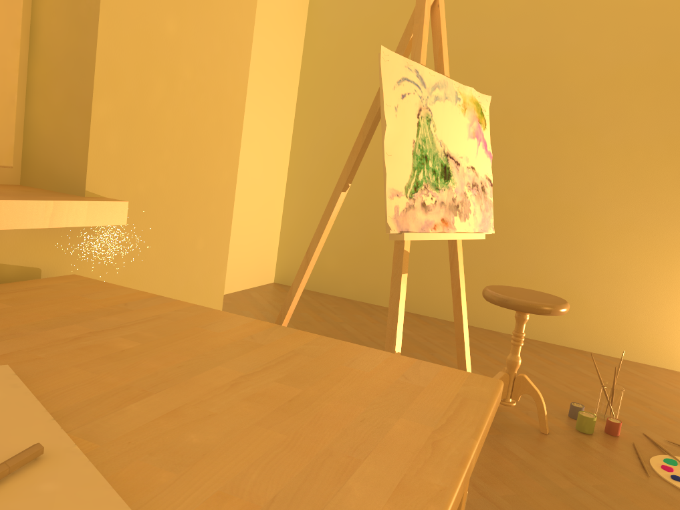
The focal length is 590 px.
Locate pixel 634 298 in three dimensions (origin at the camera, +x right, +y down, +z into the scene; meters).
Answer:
(1.89, 0.28, 3.82)

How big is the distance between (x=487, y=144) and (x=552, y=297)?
0.96m

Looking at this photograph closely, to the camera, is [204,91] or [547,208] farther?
[547,208]

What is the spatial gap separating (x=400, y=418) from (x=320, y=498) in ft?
0.55

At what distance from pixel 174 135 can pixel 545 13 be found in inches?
137

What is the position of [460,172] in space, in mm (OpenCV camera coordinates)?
(570, -389, 2807)

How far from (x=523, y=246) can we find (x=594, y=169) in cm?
67

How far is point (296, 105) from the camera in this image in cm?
460

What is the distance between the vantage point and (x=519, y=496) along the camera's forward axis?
1.89 metres

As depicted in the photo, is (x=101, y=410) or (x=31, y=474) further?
(x=101, y=410)

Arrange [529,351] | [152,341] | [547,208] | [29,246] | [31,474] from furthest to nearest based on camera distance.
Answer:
[547,208] > [529,351] > [29,246] > [152,341] > [31,474]

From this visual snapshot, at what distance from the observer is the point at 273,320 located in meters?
3.62

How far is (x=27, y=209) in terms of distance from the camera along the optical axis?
82 centimetres

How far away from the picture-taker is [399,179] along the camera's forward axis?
2354 millimetres

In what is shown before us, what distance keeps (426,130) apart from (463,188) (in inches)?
16.4

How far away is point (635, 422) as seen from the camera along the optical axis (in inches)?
107

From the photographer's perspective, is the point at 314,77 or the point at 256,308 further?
the point at 314,77

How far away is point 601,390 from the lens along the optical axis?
2.70 metres

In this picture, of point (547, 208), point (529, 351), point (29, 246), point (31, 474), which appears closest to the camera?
point (31, 474)

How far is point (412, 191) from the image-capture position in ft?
7.99

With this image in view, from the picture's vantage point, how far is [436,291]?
429 cm

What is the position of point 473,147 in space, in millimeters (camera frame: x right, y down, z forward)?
(663, -534, 2940)

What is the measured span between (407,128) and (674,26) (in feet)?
7.59
